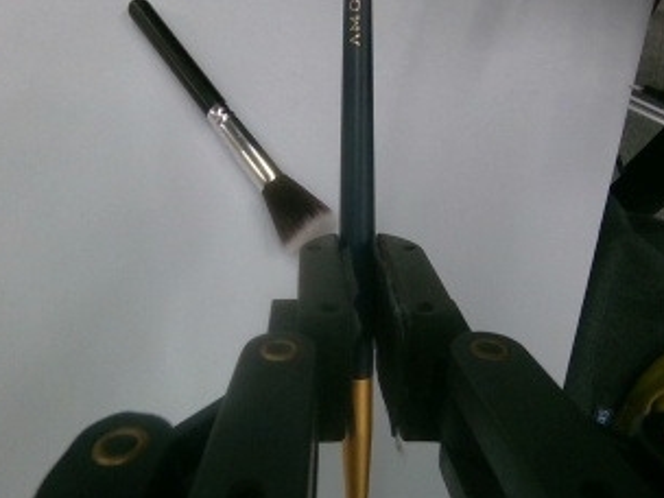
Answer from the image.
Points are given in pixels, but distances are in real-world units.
Q: distance between point (603, 84) and point (140, 385)?

298 millimeters

Q: distance between point (614, 125) and point (9, 212)?

313 millimeters

Q: distance between point (1, 339) and point (494, 221)?

222 millimeters

Give me the range from the camera to point (494, 221).

238 millimeters

point (140, 385) or point (603, 84) nearer to camera

Point (140, 385)

is point (9, 212) closer than 90 millimeters to the camera

No

